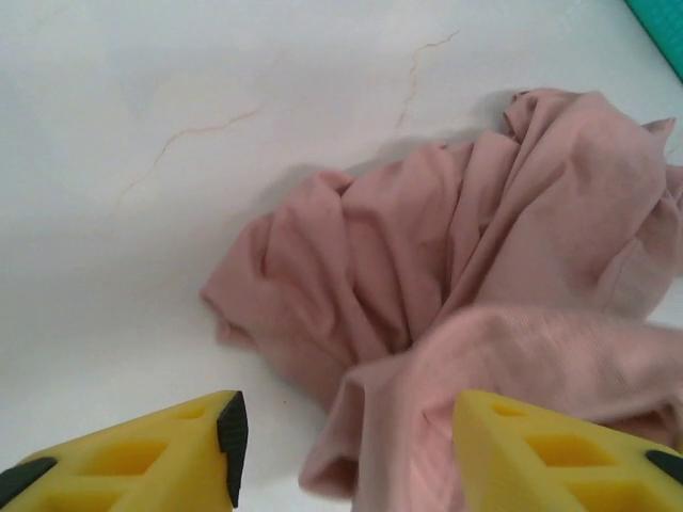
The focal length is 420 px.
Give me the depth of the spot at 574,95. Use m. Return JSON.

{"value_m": 0.354}

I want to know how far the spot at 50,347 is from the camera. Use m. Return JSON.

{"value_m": 0.243}

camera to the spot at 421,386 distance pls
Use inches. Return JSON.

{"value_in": 4.9}

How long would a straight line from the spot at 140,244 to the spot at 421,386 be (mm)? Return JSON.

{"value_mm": 222}

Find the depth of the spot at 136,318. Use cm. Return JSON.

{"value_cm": 25.9}

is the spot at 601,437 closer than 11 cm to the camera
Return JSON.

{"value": true}

